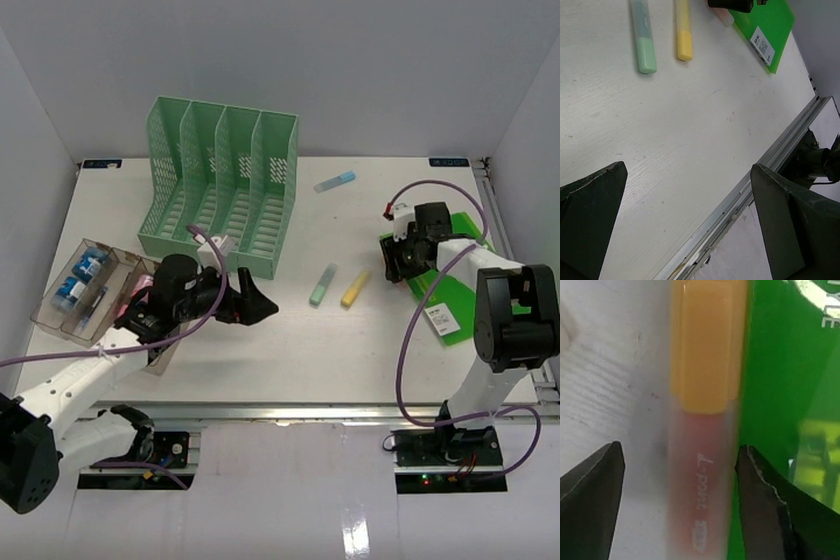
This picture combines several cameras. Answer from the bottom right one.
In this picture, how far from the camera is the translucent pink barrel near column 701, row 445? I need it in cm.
About 14.8 centimeters.
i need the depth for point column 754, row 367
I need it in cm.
About 14.6 centimeters.
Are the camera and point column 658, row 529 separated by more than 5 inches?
Yes.
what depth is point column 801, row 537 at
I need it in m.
About 0.076 meters.
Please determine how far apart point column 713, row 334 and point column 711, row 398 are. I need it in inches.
About 0.8 inches.
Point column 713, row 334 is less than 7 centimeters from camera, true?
No.
